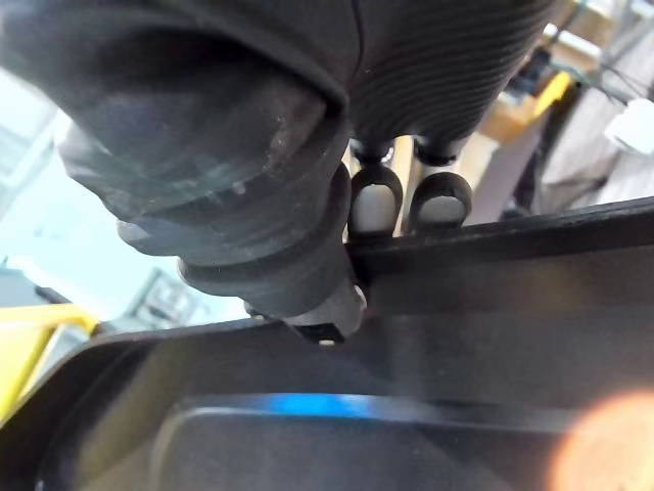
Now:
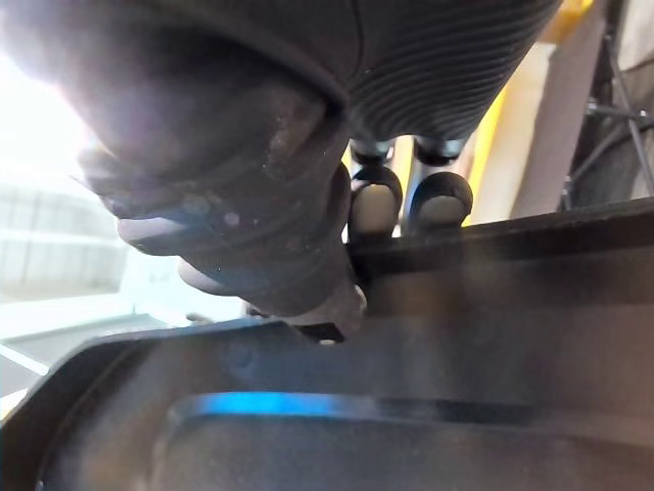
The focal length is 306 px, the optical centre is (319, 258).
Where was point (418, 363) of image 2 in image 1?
moved
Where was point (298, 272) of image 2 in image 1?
on the gripper
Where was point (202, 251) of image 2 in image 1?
on the gripper
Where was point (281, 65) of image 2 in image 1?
on the gripper
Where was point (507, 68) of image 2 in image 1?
on the gripper
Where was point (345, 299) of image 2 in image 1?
on the gripper
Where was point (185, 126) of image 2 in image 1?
on the gripper
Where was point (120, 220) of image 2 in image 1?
on the gripper
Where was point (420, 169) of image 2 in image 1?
on the gripper
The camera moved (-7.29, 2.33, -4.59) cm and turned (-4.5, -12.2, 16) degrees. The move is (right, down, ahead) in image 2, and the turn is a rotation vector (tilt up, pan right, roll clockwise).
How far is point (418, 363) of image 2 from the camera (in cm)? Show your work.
Same point in image 1: it moved, so can't triangulate
Depth by eye ≈ 12.2 cm
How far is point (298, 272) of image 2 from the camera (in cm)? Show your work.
Same point in image 1: it moves with the camera, so can't triangulate
Depth by eye ≈ 7.5 cm
